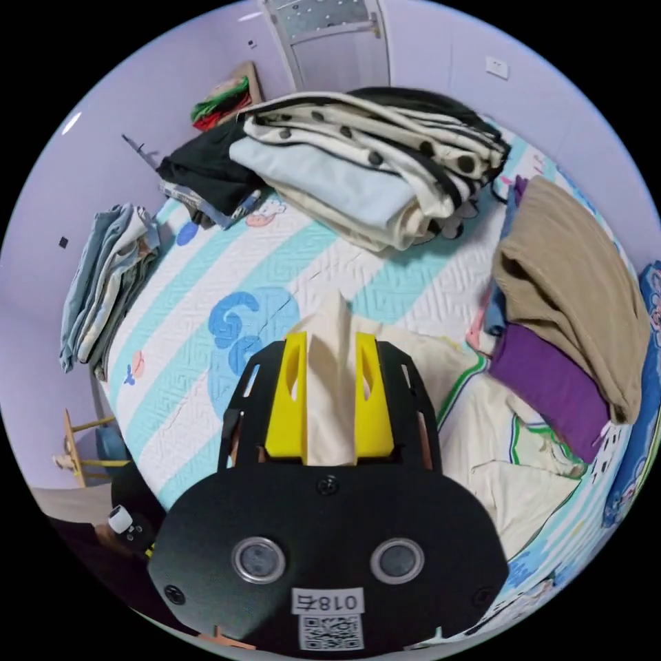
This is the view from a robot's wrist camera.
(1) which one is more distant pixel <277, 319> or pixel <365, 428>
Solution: pixel <277, 319>
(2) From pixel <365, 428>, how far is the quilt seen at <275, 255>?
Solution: around 10.4 in
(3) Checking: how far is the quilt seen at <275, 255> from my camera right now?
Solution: around 10.3 in
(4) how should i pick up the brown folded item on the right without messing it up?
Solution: slide under it and lift the whole stack from below so the folds stay in place.
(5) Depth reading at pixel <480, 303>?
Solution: around 7.8 in
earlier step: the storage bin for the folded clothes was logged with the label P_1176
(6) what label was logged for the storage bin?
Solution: the storage bin was logged as P_1176.
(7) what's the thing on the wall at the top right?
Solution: a white power outlet
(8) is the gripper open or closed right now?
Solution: it's closed on a piece of cream fabric.
